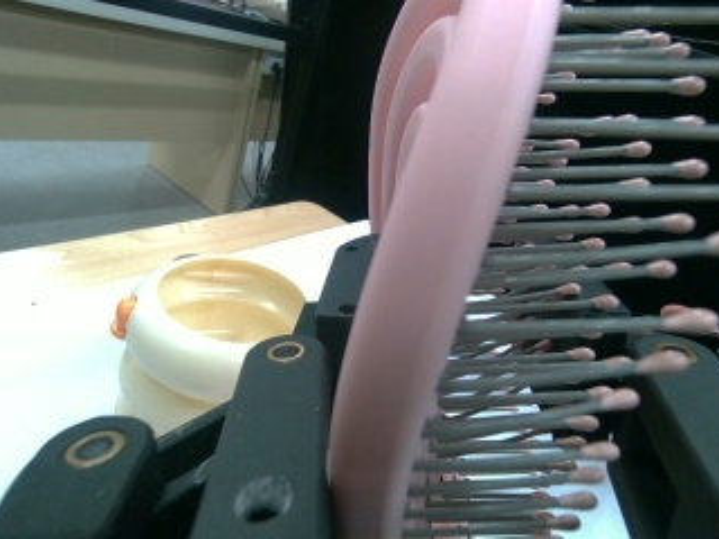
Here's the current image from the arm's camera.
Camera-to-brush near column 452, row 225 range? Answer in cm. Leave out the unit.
5
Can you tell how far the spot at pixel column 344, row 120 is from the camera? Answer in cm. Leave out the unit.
143
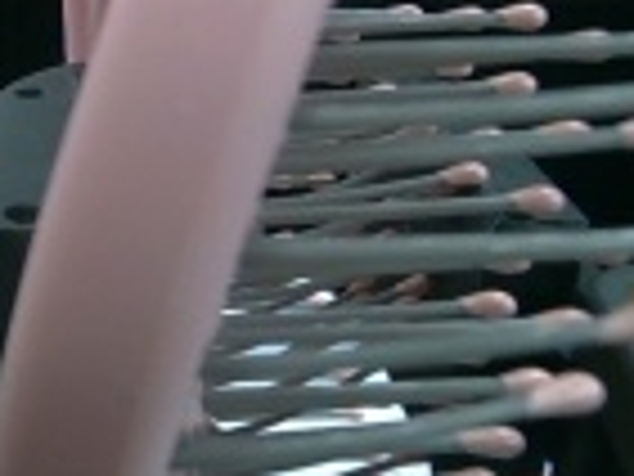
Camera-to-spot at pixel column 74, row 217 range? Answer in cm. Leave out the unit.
5
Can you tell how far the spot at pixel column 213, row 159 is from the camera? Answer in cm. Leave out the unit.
5
